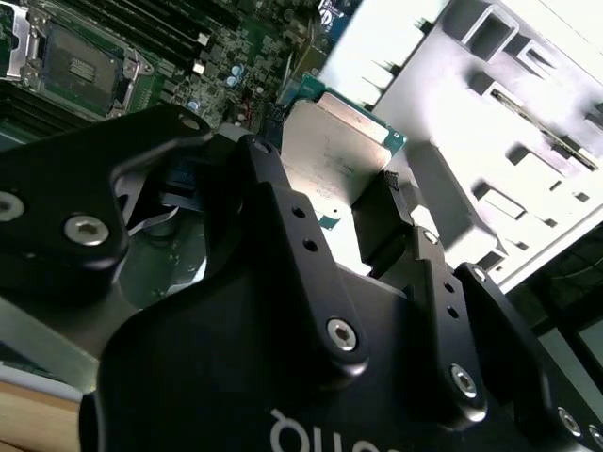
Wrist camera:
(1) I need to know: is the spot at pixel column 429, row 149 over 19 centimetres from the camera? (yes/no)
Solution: Yes
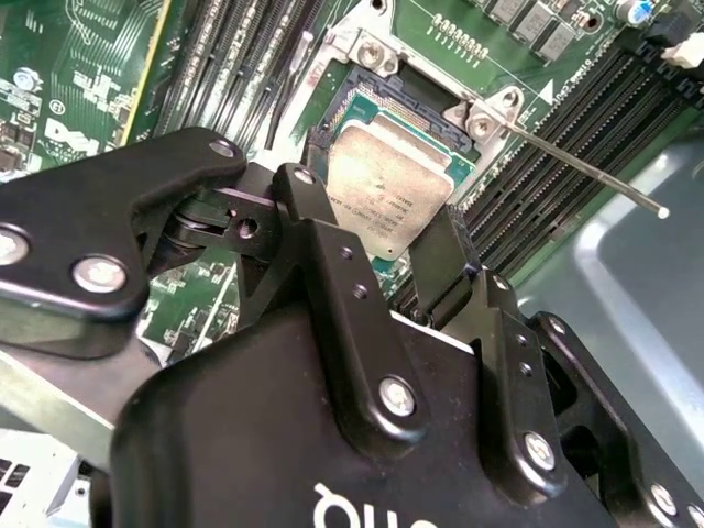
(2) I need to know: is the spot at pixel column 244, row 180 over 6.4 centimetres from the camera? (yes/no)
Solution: Yes
